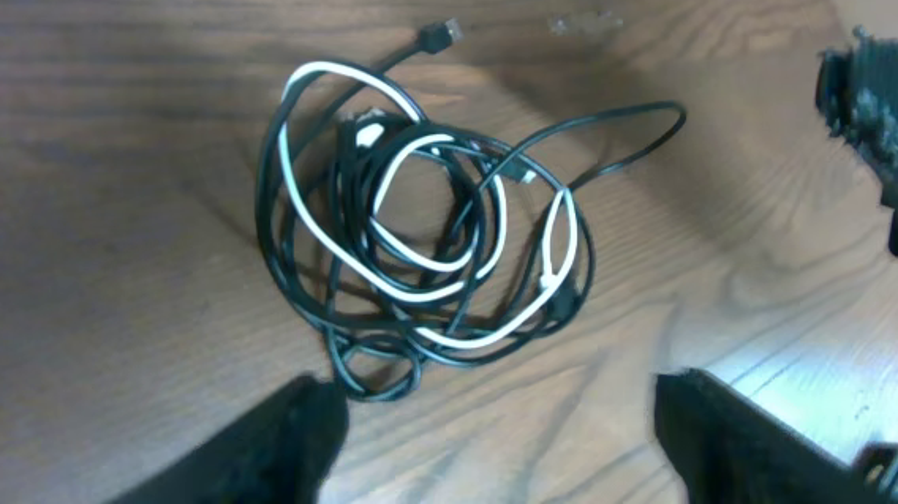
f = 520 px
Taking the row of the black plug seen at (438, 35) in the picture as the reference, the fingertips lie below it.
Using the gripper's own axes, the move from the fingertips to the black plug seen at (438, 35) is 39 mm to the left, 35 mm up and 269 mm forward.
